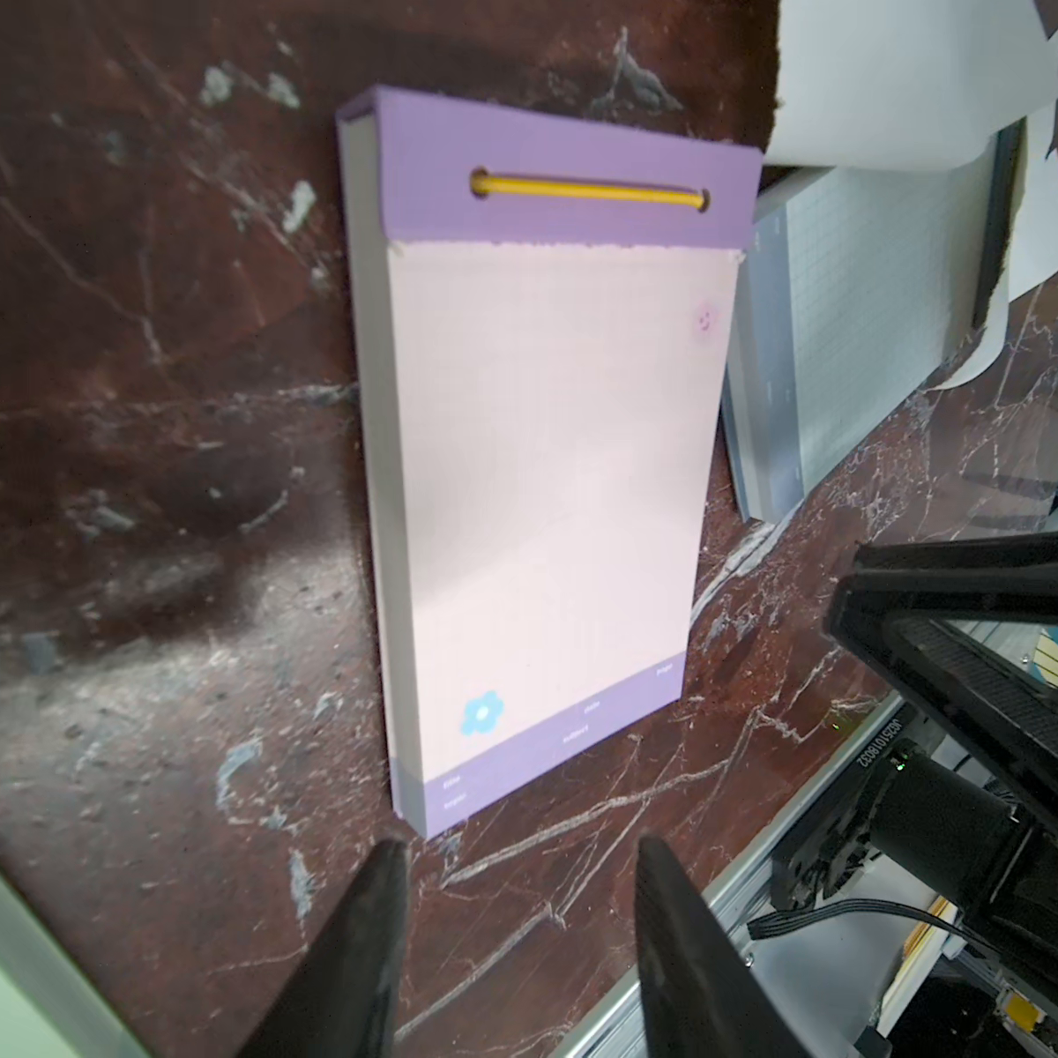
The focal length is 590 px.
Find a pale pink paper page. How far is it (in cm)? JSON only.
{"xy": [557, 346], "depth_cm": 11.9}
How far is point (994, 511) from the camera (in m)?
0.379
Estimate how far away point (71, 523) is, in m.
0.095
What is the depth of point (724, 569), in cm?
21.2
